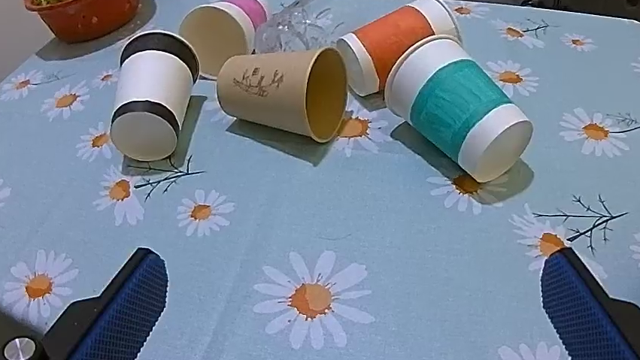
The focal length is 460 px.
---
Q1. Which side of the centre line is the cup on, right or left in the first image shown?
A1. right

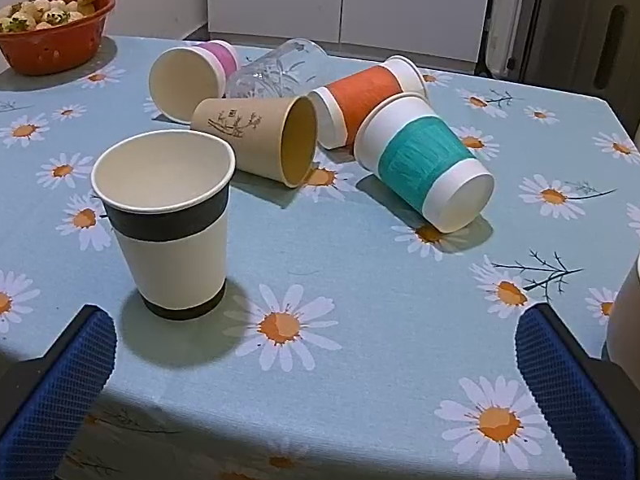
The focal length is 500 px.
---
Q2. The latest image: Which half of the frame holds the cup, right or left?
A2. left

